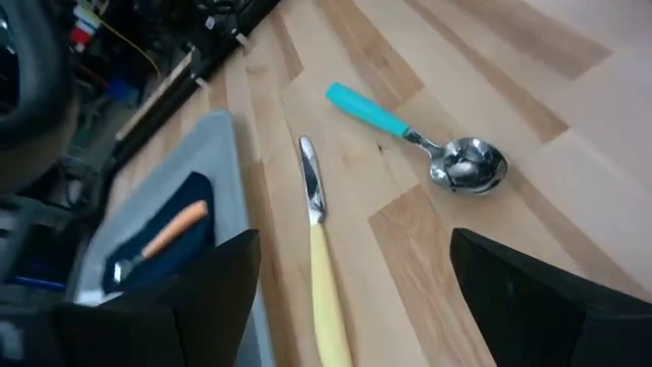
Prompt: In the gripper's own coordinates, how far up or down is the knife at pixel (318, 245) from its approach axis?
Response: 7.3 centimeters down

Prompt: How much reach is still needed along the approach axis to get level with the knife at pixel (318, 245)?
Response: About 12.7 centimeters

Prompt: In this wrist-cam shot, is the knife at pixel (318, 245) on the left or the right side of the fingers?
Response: Left

